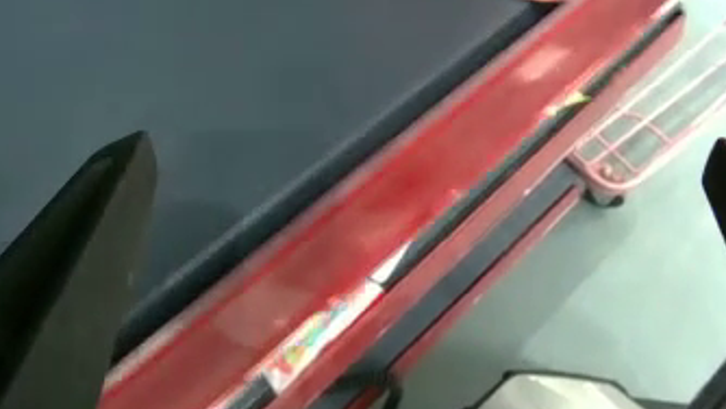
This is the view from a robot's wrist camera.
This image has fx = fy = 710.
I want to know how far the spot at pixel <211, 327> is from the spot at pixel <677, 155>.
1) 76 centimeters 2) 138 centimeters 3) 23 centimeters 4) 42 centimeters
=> 2
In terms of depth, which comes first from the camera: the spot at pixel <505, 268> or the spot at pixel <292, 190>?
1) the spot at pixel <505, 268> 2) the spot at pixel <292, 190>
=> 2
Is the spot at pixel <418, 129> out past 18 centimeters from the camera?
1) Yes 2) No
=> 1
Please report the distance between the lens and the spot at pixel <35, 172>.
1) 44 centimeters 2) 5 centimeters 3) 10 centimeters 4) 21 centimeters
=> 4
